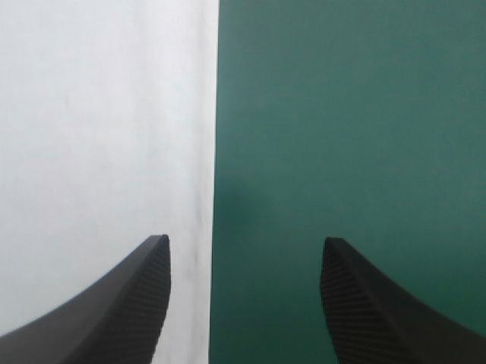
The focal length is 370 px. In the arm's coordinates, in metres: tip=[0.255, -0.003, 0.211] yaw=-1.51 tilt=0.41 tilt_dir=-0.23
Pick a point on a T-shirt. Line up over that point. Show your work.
T-shirt: pixel (99, 114)
Going straight down, the gripper lands at: (218, 217)
Offset right in the image ≈ -0.077 m
Offset up in the image ≈ 0.066 m
Image right, in the arm's axes = (cos(yaw), sin(yaw)) = (cos(-1.51), sin(-1.51)) = (0.061, -0.998)
Image up, in the arm's axes = (-sin(yaw), cos(yaw)) = (0.998, 0.061)
Move = offset right × image right + offset up × image up = -0.077 × (0.061, -0.998) + 0.066 × (0.998, 0.061) = (0.061, 0.081) m
New position = tip + move = (0.255, -0.003) + (0.061, 0.081) = (0.316, 0.078) m
Length of the move = √(0.061² + 0.081²) = 0.101 m
Lined up before moving (within 0.02 m)? 0.101 ≥ 0.02, so no
